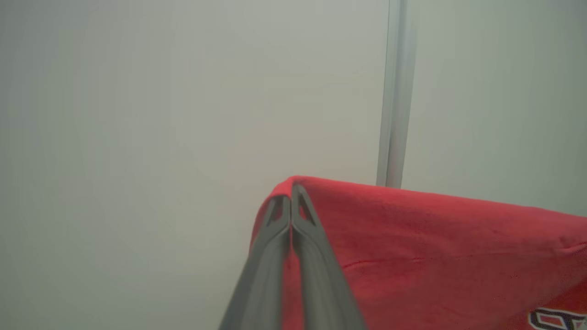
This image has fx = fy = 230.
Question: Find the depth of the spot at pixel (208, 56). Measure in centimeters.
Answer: Its depth is about 33.1 centimeters.

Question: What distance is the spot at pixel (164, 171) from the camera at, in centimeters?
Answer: Maybe 34.5 centimeters.

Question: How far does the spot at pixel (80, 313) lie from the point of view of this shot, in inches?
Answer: Close to 13.8 inches.

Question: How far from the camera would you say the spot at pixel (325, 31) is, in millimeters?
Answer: 377 millimeters, roughly.

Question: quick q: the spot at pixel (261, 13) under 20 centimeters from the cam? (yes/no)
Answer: No

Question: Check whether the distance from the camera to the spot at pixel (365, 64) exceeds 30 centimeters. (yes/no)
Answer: Yes

